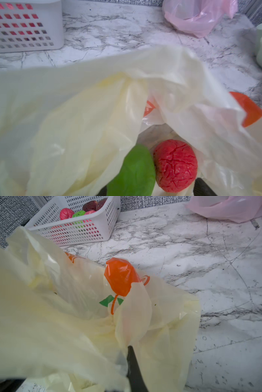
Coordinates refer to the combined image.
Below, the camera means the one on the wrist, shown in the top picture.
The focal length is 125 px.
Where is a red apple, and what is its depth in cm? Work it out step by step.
Position in the image: (175, 166)
Opposite edges: (155, 168), (197, 162)
Size in the image = √((197 - 155)² + (168 - 162)²) = 42 px
Physical size ≈ 5.0 cm
Distance from the camera = focal length · physical size / size in the image = 125 · 5.0 / 42 = 14.9 cm
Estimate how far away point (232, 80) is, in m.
0.329
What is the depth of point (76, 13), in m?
0.311
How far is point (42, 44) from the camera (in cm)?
23.3
